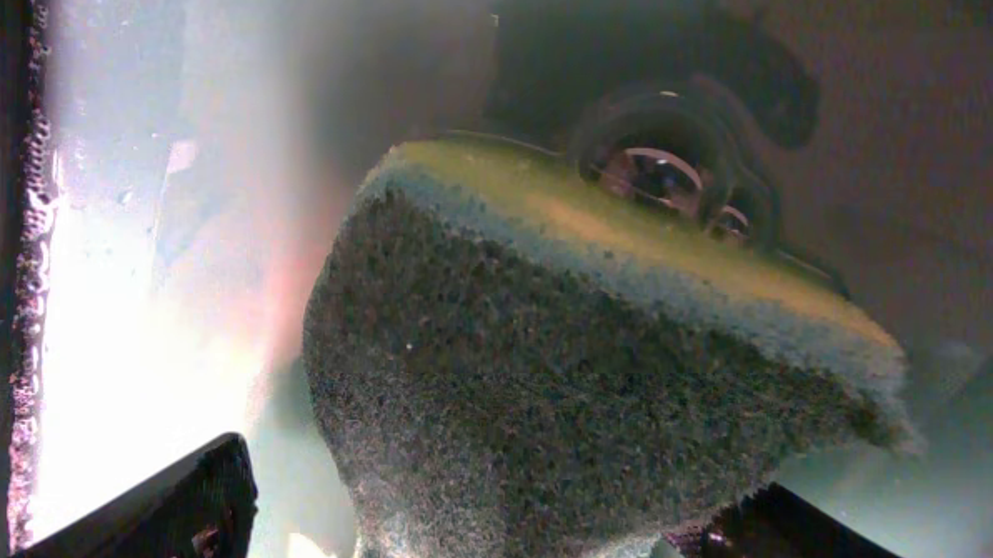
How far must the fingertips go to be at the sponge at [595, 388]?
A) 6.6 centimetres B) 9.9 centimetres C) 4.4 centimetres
C)
